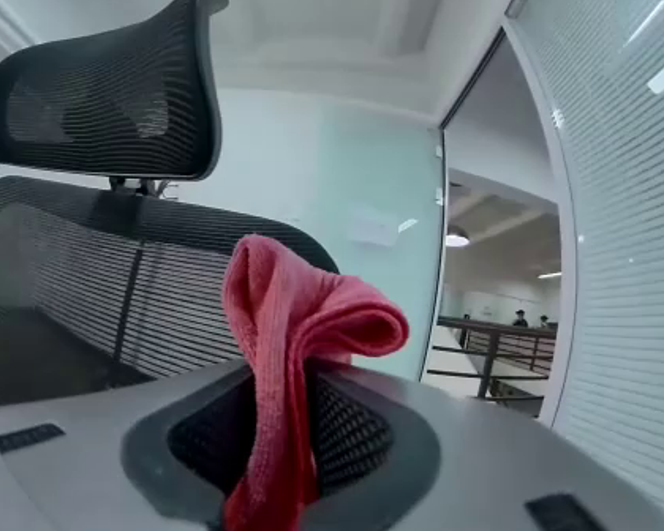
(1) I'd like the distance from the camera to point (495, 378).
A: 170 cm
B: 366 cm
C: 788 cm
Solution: A
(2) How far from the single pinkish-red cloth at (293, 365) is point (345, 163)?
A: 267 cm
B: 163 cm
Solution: B
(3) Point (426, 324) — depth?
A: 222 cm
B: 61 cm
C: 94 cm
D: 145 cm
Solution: D
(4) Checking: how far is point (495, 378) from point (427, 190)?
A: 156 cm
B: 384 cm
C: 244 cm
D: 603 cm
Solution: A
